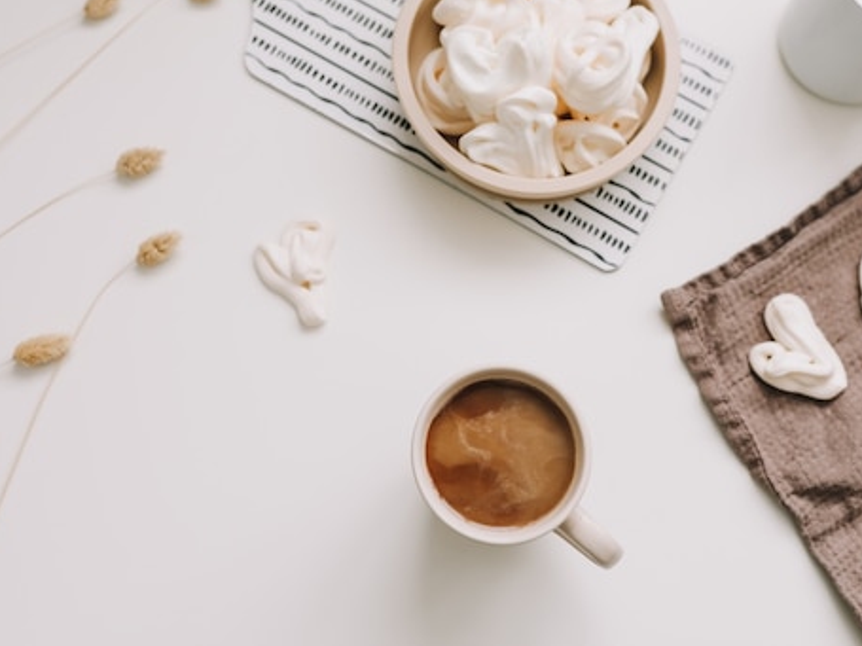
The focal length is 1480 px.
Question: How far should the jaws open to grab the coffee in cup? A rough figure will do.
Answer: 8 cm

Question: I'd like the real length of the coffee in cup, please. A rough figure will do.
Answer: 11 cm

